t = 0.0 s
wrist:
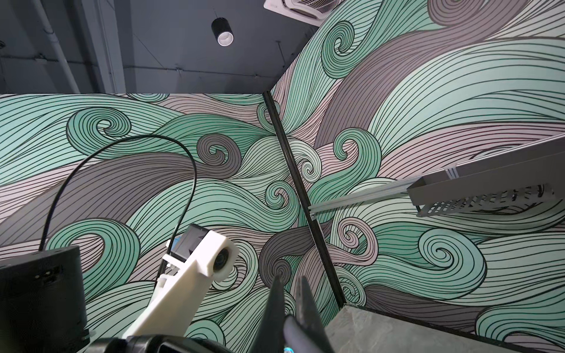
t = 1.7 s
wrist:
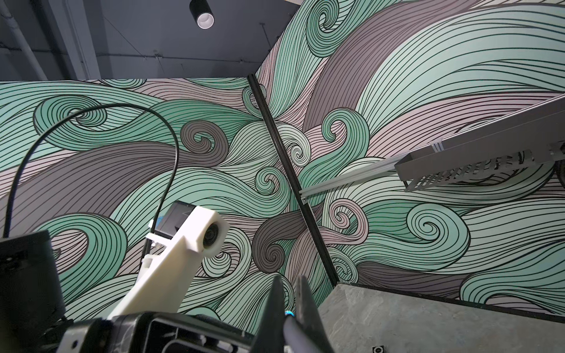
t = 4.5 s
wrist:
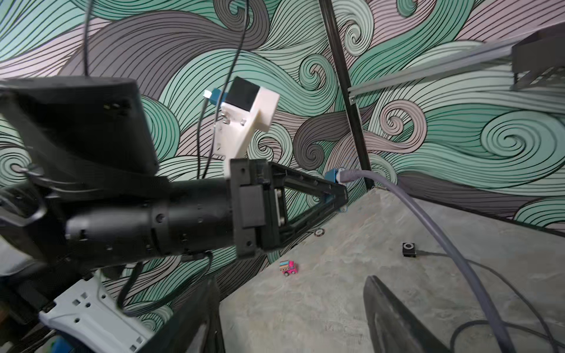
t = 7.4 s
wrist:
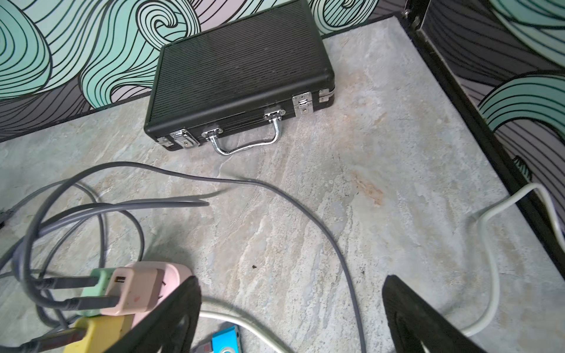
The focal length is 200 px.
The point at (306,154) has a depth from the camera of 31.0 cm.
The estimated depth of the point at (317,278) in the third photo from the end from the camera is 83.9 cm.
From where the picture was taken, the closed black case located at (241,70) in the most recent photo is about 31.9 cm away.
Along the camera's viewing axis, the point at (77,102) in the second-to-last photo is 9.9 cm out.
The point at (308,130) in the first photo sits 80.8 cm from the camera.
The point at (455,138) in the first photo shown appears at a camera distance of 47.0 cm.
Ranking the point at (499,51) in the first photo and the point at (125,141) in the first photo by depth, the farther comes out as the point at (125,141) in the first photo.
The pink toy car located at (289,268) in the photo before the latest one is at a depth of 61.9 cm.
